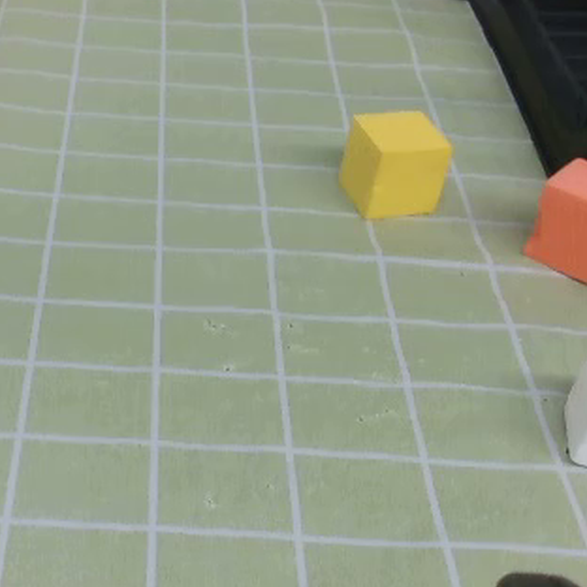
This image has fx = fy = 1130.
the yellow cube how wide
=> 50 millimeters.
depth from camera for the yellow cube
=> 525 millimeters.
